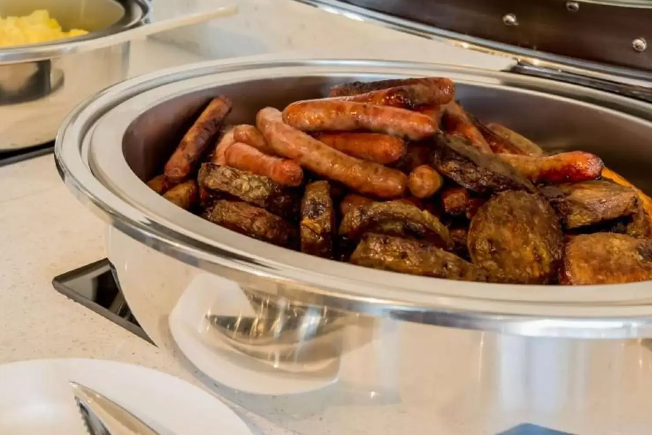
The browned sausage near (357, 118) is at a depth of 84.1 cm.
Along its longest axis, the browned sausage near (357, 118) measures 11.4 cm.
